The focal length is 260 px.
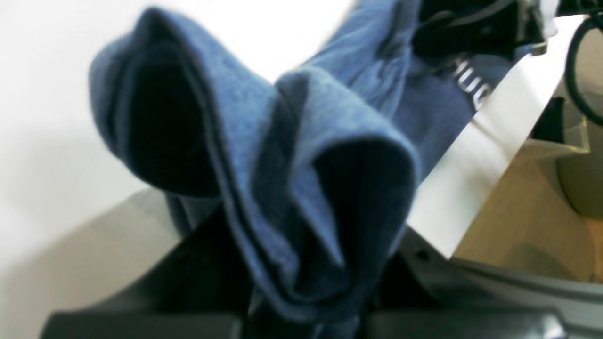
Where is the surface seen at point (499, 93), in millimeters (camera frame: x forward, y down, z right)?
(302, -93, 229)

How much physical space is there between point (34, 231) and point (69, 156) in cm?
6.2

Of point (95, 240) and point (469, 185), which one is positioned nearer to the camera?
point (95, 240)

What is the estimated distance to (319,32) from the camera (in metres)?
0.251

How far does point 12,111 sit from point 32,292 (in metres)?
0.145

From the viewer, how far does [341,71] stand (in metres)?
0.230

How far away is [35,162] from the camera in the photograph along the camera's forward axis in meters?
0.199

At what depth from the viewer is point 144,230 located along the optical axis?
0.205 meters

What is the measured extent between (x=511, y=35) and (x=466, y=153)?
0.118 m

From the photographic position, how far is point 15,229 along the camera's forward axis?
19.0cm

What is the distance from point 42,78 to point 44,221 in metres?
0.120

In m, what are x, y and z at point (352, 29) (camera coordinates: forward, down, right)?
(0.251, -0.140, 0.045)

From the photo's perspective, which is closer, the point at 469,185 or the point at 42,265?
the point at 42,265

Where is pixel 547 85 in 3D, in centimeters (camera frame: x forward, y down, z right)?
(31.7, -10.9, 30.3)

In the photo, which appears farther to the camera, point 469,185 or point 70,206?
point 469,185

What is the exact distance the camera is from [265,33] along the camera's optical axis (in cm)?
24.3

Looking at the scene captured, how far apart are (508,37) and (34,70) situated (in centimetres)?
40.8

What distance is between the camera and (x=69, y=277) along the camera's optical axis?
19.1 centimetres

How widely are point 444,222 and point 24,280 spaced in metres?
0.366

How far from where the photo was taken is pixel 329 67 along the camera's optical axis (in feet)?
0.768

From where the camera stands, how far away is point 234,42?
0.777 feet
